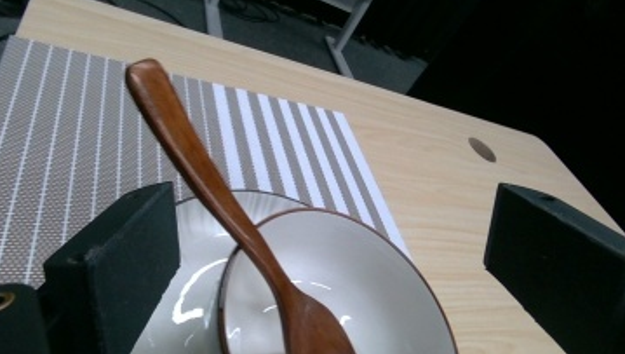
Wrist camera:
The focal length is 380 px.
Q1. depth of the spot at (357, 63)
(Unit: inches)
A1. 91.4 inches

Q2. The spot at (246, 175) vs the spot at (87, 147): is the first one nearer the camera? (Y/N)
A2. N

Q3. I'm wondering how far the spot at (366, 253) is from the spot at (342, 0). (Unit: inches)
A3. 82.4 inches

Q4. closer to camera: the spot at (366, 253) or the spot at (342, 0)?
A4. the spot at (366, 253)

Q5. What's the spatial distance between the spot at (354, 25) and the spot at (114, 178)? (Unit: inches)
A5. 82.2 inches

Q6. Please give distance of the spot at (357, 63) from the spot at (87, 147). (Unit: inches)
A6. 87.7 inches

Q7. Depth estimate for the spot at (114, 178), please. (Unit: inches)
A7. 9.3 inches

